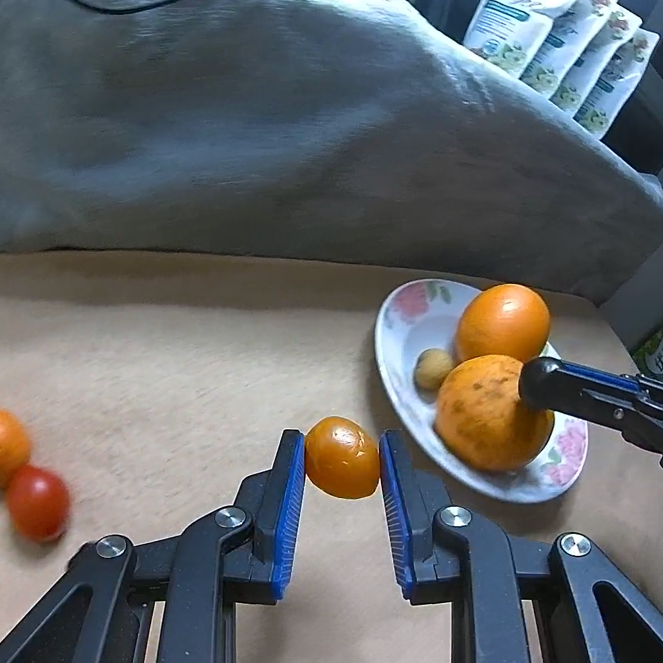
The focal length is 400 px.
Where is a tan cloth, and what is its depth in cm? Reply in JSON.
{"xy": [155, 378], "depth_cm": 19.2}
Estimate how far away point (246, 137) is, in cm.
18.5
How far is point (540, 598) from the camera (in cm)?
6.3
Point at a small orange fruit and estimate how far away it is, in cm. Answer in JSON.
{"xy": [341, 454], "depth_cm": 11.2}
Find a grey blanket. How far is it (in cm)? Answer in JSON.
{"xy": [284, 116], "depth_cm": 18.5}
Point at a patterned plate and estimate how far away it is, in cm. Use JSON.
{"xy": [420, 314], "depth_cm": 28.1}
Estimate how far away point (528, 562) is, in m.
0.066
